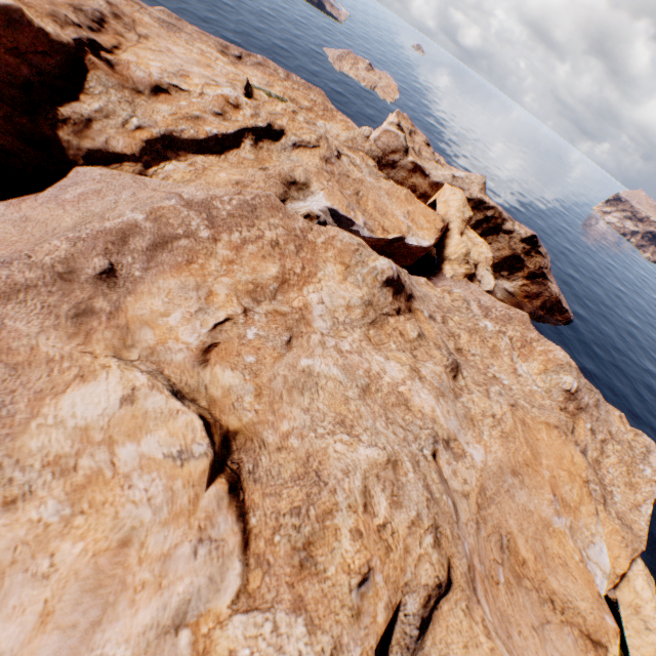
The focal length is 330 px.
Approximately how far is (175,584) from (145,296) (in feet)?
41.9

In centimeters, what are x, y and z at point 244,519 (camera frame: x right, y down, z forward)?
(-336, 769, 1320)

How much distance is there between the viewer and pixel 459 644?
13477 mm

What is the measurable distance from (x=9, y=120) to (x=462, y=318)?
37248 millimetres

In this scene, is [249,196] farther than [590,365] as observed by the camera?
No

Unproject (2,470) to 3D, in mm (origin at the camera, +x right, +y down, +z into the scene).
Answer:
(-10340, 4543, 10422)

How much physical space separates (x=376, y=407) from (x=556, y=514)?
13529mm

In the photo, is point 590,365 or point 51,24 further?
point 590,365

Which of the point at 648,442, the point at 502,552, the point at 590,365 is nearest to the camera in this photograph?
the point at 502,552

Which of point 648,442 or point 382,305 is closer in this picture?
point 382,305

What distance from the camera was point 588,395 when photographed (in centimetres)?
3841

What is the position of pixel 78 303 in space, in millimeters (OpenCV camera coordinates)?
(-11408, -1101, 14992)

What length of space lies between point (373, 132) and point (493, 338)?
4282cm

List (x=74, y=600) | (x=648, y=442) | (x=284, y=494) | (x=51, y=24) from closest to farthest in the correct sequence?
1. (x=74, y=600)
2. (x=284, y=494)
3. (x=51, y=24)
4. (x=648, y=442)

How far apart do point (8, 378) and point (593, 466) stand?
47.5 meters

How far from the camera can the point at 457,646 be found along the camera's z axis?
529 inches

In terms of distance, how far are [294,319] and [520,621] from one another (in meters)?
19.5

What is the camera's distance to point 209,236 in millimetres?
20875

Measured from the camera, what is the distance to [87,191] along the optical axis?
69.7 feet

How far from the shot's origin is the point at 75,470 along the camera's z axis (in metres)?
11.2

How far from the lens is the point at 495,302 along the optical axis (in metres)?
41.7

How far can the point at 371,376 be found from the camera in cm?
2103

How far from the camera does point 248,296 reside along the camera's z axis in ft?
67.4
